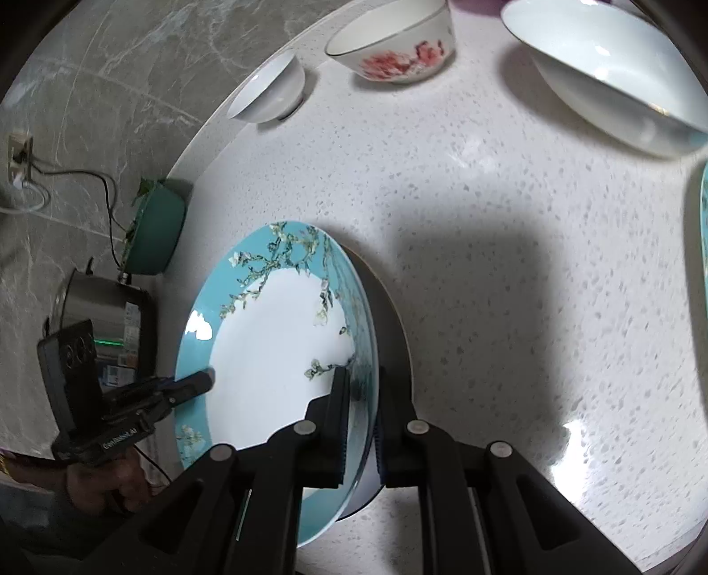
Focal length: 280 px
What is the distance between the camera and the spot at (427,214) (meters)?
I'd say 0.143 meters.
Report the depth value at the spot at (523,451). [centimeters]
About 8.5 centimeters from the camera.
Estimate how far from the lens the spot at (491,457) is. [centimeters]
Estimated at 5.9 centimeters.
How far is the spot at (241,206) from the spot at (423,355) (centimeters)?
I'd say 25.1 centimeters.
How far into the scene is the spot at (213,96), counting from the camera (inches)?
Somewhere near 11.8 inches.
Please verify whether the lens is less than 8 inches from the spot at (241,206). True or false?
false
